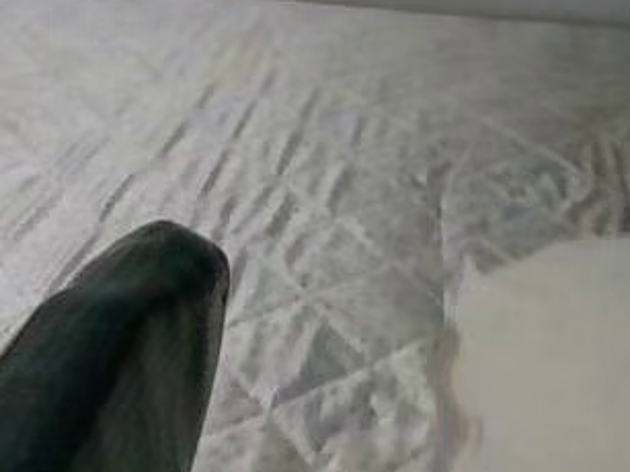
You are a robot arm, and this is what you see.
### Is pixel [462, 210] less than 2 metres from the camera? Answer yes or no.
Yes.

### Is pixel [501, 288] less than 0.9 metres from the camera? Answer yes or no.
Yes.

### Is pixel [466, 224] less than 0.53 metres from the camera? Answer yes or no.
No.

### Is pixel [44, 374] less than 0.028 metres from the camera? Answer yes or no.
No.

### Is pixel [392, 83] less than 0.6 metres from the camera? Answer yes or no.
No.

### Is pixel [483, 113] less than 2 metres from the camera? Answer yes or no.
Yes.

